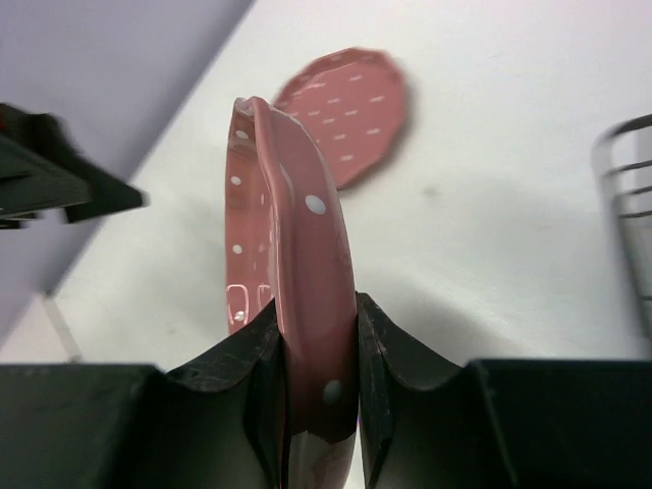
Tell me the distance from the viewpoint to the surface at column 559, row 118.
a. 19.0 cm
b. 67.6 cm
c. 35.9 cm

c.

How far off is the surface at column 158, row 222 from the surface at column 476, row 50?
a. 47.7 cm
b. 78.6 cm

a.

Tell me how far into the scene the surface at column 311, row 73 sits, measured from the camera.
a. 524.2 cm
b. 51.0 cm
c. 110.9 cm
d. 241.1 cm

b.

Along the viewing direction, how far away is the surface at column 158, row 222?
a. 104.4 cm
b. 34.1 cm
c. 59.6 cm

c.

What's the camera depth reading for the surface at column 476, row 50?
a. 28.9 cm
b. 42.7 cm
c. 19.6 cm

b.

